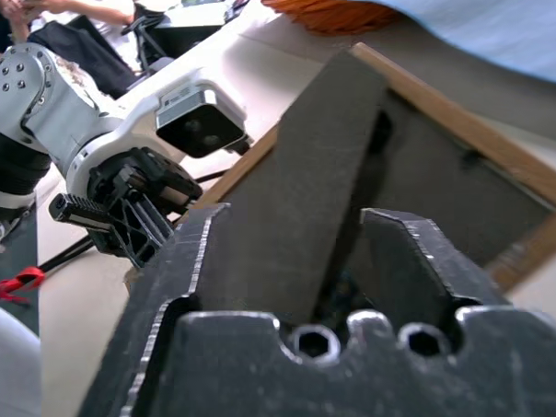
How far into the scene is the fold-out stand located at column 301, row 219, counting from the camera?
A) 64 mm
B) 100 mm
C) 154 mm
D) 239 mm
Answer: C) 154 mm
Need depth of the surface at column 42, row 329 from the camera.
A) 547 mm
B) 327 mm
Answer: B) 327 mm
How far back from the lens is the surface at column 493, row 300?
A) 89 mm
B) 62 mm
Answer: B) 62 mm
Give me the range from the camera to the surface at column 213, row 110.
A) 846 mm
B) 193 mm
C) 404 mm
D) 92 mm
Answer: B) 193 mm
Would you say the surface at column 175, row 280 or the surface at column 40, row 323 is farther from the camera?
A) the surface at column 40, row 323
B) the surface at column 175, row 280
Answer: A) the surface at column 40, row 323
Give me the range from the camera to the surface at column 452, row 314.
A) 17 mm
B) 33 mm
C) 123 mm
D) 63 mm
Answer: D) 63 mm
